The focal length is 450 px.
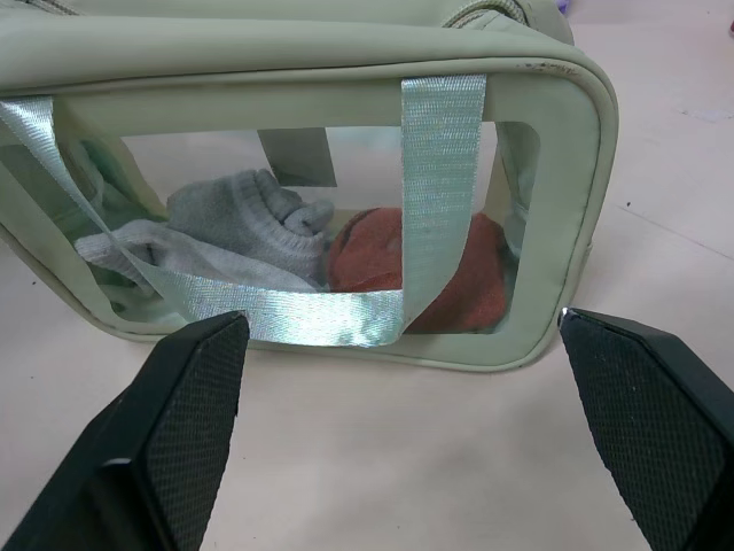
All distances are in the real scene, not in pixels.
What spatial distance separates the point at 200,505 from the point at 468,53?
12.3 centimetres

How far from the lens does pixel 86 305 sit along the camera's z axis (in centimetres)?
23.8

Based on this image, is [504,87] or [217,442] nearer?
[217,442]

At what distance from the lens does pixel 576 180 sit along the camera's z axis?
5.94 inches

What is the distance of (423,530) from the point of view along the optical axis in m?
0.18

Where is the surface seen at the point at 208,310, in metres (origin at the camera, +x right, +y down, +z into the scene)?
(-0.059, 0.013, 0.174)

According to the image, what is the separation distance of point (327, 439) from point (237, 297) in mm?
79

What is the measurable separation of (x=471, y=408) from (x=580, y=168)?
0.12 metres

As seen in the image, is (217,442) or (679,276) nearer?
(217,442)

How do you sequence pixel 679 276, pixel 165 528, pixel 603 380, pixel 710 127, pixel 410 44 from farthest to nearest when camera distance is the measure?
pixel 710 127
pixel 679 276
pixel 410 44
pixel 603 380
pixel 165 528

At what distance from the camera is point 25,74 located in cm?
13.3

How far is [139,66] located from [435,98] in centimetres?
8.5

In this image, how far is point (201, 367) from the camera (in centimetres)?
7.4

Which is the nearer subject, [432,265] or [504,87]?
[504,87]

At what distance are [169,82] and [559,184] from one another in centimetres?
12.8

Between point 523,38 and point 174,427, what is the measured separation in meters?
0.13

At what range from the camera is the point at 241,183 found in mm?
219

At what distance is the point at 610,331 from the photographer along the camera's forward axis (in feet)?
0.27

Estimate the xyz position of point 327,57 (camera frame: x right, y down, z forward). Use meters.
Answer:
(-0.009, -0.060, 0.123)

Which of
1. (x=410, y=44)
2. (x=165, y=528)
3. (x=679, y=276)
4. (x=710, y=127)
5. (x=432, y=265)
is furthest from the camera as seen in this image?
(x=710, y=127)

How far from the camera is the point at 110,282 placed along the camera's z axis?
0.771 feet

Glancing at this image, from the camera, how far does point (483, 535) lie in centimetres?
17.0

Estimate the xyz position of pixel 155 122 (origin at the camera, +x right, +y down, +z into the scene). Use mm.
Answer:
(-65, -49, 143)
